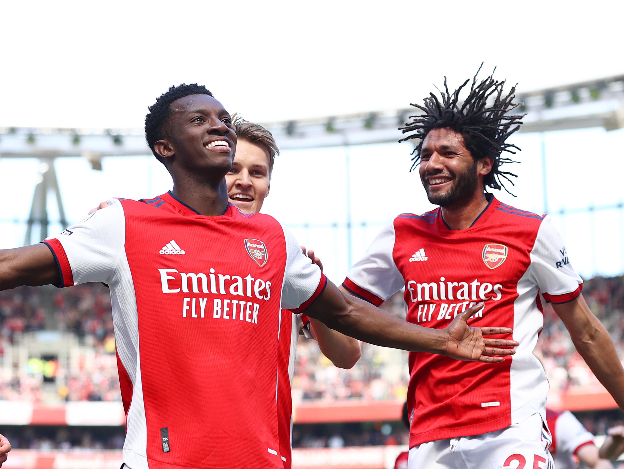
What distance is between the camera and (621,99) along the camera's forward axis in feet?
84.1

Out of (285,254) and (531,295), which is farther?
(531,295)

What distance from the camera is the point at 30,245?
8.79 feet

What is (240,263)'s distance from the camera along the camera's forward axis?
3.02 meters

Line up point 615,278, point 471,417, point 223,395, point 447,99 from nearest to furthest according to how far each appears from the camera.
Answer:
point 223,395 < point 471,417 < point 447,99 < point 615,278

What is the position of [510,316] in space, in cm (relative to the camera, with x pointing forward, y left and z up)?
(418, -115, -48)

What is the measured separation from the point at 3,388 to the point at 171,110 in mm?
24278

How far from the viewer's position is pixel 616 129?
86.7 feet

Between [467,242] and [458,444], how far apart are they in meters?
1.18

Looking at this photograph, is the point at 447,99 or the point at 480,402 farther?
the point at 447,99

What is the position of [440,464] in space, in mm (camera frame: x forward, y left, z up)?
(4027, -721, -1286)

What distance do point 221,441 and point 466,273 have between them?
2.01 m

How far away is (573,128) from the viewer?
93.0 feet

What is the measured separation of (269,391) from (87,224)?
3.32 feet

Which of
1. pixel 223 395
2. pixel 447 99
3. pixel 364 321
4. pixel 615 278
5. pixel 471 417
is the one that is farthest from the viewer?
pixel 615 278

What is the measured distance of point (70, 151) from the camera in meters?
32.2

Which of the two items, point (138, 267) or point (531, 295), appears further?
point (531, 295)

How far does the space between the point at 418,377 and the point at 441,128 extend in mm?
1606

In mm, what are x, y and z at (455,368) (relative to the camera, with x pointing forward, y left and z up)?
(4078, -817, -761)

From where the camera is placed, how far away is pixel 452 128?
15.3ft

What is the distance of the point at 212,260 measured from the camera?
9.73ft

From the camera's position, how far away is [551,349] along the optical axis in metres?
25.3

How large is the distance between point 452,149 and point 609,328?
987 inches
